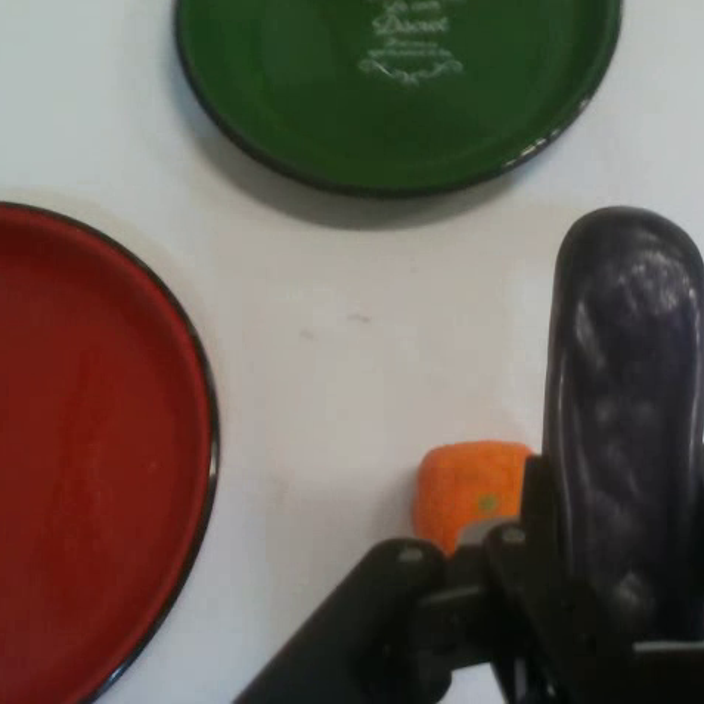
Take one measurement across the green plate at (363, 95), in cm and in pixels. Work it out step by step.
Actual span ~ 18.7 cm
Edge pixels: (198, 95), (591, 95)
Span in pixels = 591 - 198 = 393 px
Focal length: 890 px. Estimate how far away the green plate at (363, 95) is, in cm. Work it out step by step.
Distance from the camera = focal length * actual span / span in pixels = 890 * 18.7 / 393 = 42.3 cm
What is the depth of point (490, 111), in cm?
44.9
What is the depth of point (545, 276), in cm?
43.2
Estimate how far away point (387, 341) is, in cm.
42.2
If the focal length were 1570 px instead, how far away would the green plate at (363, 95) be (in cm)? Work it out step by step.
Distance from the camera = focal length * actual span / span in pixels = 1570 * 18.7 / 393 = 74.7 cm
